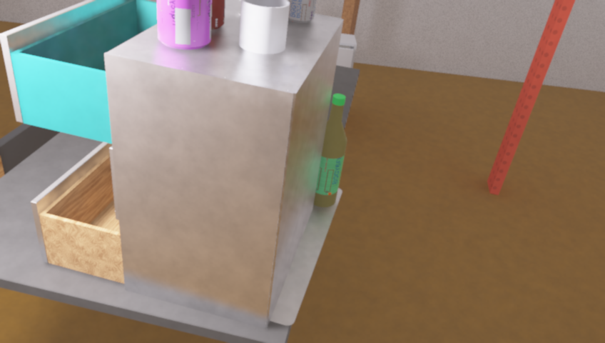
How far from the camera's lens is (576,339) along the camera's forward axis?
2223 millimetres

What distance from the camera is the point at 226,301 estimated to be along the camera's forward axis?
99.2 cm

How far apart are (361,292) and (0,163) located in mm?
1663

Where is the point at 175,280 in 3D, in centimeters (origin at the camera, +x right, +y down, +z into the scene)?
(-24.4, 20.9, 99.6)

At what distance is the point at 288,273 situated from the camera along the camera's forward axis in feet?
3.744

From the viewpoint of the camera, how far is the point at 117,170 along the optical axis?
88.9 cm

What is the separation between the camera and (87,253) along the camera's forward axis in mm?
1031

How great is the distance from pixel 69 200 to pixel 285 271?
47.6cm

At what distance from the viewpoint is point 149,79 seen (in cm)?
78.4

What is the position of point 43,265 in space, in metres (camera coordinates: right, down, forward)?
(-0.538, 0.194, 1.075)

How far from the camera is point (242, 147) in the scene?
80.6 centimetres

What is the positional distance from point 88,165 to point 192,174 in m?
0.407

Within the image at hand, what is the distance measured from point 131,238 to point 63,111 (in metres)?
0.259

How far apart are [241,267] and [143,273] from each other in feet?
0.697

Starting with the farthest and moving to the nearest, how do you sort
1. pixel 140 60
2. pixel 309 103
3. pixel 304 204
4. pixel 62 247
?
pixel 304 204 → pixel 62 247 → pixel 309 103 → pixel 140 60

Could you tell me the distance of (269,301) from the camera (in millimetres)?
968

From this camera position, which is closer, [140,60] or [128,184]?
[140,60]

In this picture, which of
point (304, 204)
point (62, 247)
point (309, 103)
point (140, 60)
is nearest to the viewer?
point (140, 60)

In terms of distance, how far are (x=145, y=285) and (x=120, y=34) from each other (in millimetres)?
538

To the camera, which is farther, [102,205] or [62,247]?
[102,205]

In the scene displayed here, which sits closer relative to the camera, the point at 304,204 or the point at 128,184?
the point at 128,184

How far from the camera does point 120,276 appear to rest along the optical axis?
1044mm

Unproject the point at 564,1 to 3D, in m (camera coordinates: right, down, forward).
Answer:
(1.272, -0.825, 2.515)
